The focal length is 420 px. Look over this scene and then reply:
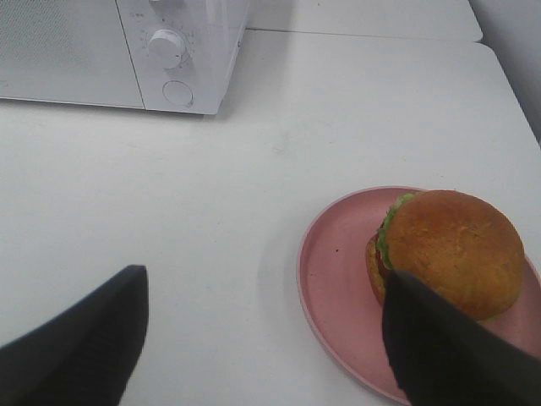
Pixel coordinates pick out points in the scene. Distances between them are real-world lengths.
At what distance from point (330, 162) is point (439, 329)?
401mm

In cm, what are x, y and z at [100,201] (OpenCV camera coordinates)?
(-18.0, 1.5, 44.9)

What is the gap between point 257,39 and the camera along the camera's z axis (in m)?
0.67

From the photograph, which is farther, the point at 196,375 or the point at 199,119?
the point at 199,119

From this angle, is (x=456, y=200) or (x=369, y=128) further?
(x=369, y=128)

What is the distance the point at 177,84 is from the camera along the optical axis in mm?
496

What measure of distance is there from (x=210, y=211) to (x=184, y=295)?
0.313 ft

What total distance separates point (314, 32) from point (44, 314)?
0.54 metres

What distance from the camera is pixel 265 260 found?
1.308 ft

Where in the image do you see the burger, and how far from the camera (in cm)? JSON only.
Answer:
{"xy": [448, 249], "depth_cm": 28.6}

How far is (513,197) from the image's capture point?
0.45 metres

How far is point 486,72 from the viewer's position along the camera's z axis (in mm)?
608

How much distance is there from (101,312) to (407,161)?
44.9 centimetres

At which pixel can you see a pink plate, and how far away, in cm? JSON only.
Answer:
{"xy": [334, 261], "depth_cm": 39.4}

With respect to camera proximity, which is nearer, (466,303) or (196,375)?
(466,303)

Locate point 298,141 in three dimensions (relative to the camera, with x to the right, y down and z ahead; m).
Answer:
(0.034, -0.056, 0.512)

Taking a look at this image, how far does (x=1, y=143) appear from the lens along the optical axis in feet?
1.68

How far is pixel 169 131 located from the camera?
52.5 centimetres

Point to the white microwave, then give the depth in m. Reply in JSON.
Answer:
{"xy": [128, 50], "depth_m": 0.469}

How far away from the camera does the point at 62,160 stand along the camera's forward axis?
19.29 inches
